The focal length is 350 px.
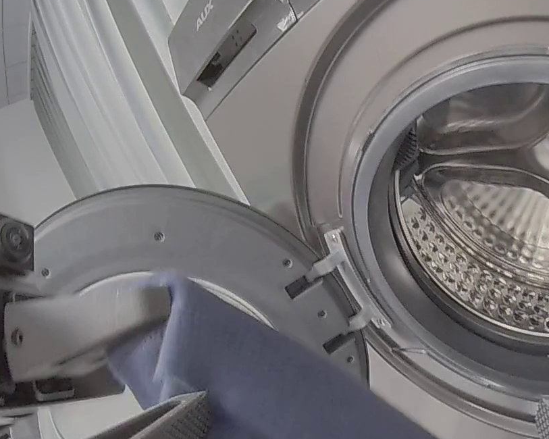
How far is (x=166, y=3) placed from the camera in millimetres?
1224

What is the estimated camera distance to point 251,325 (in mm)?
118

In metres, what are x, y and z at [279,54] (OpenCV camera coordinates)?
(-0.001, -0.148, 0.304)

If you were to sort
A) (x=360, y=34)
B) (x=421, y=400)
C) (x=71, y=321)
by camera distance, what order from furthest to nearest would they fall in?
1. (x=421, y=400)
2. (x=360, y=34)
3. (x=71, y=321)

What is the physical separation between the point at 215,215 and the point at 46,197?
3981 mm

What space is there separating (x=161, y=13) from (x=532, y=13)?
142.5cm

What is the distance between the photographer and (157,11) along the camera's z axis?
1.272 m

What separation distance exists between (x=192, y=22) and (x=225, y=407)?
0.398 metres

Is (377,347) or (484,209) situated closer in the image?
(377,347)

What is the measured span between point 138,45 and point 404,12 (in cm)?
147.7

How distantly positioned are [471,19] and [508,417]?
1.331 feet

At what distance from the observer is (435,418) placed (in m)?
0.396

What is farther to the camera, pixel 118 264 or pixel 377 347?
pixel 377 347

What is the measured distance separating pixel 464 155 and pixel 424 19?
0.369 m

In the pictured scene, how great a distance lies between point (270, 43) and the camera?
30.3cm

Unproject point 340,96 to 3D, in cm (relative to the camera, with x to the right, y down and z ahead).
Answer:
(5.4, -10.7, 29.0)

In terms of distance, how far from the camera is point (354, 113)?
0.289 m

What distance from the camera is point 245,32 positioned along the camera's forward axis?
32.3cm

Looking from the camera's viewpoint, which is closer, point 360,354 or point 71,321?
point 71,321

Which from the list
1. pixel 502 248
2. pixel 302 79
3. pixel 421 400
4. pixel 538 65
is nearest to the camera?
pixel 538 65

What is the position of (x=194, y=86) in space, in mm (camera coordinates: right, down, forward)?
(-101, -158, 417)

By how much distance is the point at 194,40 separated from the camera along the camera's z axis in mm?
382

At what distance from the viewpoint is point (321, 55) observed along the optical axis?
0.272 metres
